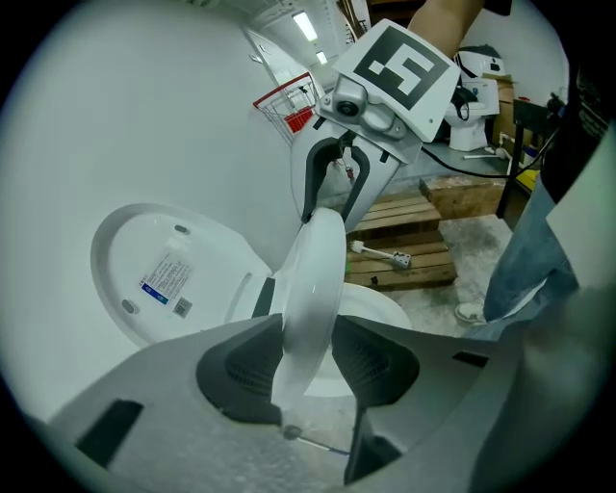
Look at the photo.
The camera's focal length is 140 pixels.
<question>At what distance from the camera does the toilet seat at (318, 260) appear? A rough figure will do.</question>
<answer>11 cm</answer>
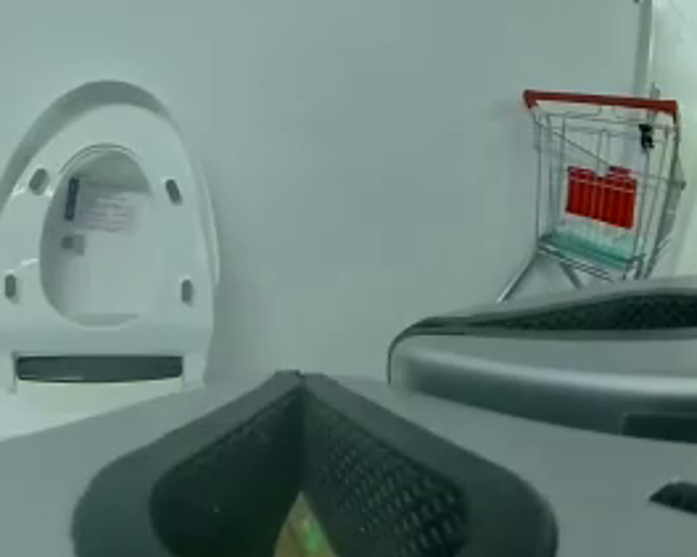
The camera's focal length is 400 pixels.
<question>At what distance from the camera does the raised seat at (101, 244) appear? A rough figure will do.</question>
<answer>68 cm</answer>
